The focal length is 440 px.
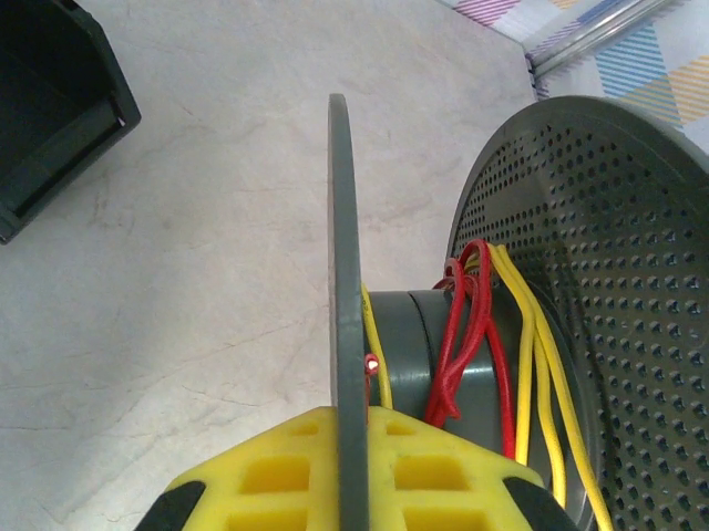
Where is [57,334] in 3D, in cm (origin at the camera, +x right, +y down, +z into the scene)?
(-18.1, 4.2, 26.7)

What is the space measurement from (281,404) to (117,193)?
0.200 meters

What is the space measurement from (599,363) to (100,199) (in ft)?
1.019

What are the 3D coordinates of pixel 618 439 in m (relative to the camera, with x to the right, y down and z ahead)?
(0.066, 0.042, 0.105)

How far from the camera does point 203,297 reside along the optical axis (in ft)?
1.073

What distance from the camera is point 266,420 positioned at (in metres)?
0.335

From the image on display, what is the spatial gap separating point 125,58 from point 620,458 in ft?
1.278

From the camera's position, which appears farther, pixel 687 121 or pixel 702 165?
pixel 687 121

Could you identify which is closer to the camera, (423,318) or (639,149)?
(639,149)

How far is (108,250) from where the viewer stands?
11.63 inches

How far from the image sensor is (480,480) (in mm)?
63

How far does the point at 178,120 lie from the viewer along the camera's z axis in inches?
13.66

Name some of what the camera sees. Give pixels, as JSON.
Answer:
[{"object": "cables", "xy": [472, 332]}]

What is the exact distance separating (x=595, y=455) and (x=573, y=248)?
55mm

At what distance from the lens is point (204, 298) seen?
1.075 feet

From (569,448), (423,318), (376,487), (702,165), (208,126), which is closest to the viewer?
(376,487)

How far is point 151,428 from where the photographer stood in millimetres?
287

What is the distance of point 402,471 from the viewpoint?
2.90 inches
